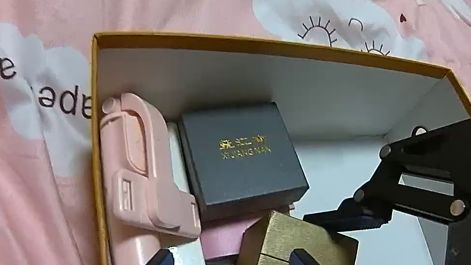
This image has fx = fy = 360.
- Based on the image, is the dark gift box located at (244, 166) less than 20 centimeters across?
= yes
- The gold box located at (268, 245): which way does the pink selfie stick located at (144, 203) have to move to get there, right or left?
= right
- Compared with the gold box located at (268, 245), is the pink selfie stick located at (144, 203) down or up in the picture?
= up
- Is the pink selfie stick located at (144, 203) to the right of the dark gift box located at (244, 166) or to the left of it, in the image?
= left
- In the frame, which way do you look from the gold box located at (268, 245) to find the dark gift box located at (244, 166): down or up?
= up
